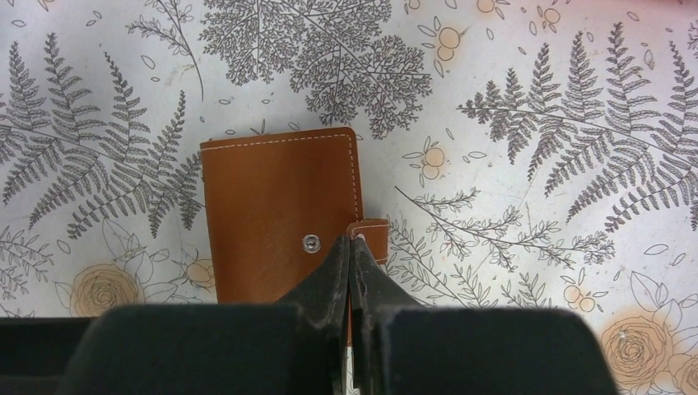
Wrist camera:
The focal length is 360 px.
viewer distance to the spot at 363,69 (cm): 18
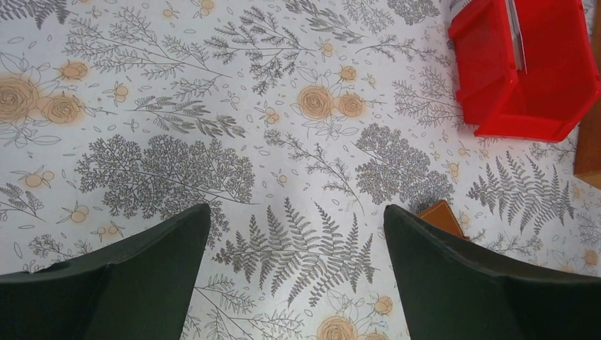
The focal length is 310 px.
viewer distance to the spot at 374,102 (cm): 35
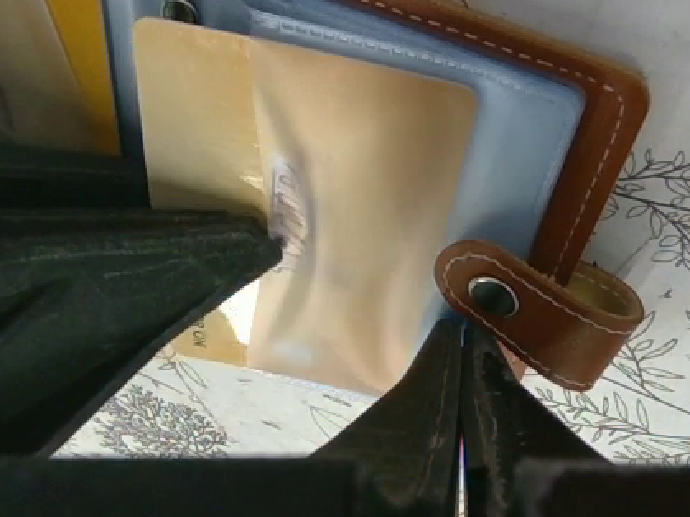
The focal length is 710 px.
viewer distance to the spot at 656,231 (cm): 12
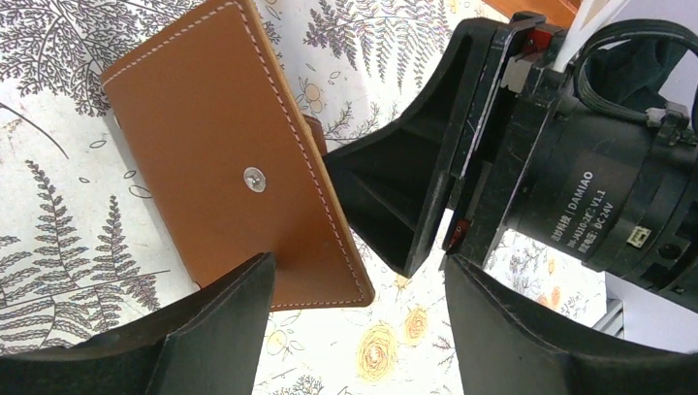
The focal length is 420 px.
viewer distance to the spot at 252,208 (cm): 14
